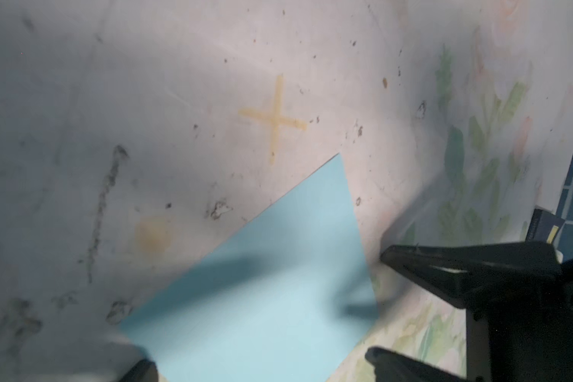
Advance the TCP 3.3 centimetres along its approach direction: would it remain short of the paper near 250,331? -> No.
